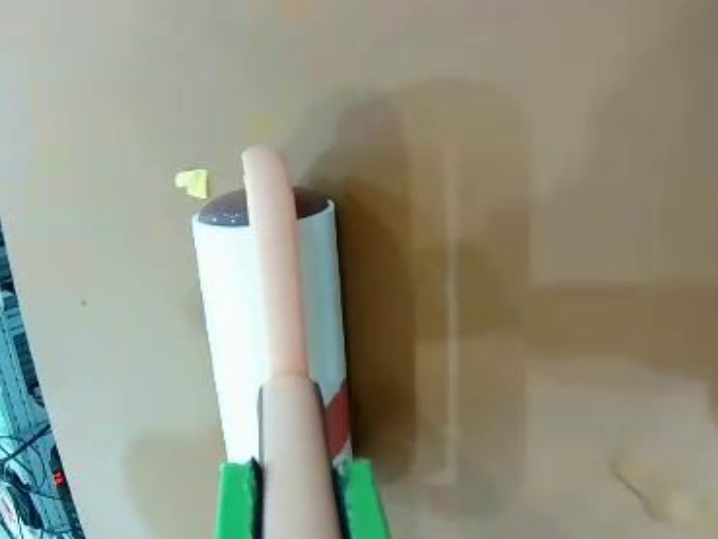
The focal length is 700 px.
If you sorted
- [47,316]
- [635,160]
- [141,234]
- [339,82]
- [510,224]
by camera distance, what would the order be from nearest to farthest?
[635,160]
[510,224]
[339,82]
[141,234]
[47,316]

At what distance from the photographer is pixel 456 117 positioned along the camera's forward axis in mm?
184

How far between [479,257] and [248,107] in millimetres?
114

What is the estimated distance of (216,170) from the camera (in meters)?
0.286

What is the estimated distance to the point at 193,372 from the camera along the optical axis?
0.350 meters

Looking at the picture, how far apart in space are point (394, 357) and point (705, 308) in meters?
0.109

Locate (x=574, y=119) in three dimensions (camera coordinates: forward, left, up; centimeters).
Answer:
(15.7, -5.0, 3.5)

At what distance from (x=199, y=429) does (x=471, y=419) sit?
19.9 cm

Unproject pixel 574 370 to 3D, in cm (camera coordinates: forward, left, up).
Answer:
(17.2, -5.5, -2.5)

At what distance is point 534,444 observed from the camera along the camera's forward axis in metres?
0.187

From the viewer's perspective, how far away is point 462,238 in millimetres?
194

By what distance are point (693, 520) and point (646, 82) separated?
0.335ft

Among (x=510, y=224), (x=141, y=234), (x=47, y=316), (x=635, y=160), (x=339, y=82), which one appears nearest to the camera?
(x=635, y=160)

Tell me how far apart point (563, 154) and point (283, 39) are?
0.113 meters

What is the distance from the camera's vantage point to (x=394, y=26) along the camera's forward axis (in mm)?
191

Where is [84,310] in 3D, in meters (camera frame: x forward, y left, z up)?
(0.474, 0.194, -0.027)

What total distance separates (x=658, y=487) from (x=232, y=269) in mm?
127

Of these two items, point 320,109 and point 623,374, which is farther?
point 320,109

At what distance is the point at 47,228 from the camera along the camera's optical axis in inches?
19.59

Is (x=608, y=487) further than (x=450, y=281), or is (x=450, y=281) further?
(x=450, y=281)

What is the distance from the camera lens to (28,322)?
0.631 metres

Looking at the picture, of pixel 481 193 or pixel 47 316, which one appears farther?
pixel 47 316

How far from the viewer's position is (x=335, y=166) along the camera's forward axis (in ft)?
0.743
